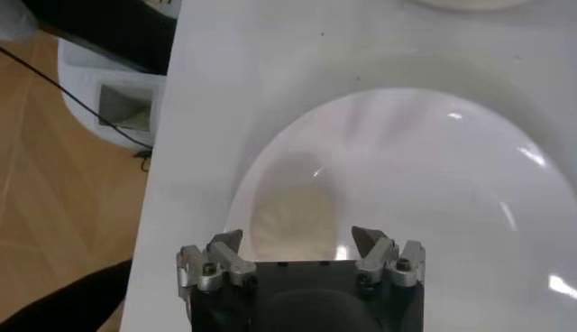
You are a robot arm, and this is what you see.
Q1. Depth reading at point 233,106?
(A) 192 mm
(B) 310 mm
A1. B

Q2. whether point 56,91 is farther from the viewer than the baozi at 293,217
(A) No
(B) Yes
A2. B

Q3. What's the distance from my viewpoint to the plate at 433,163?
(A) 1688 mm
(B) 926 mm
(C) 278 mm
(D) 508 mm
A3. C

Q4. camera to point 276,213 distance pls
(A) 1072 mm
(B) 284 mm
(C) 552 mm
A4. B

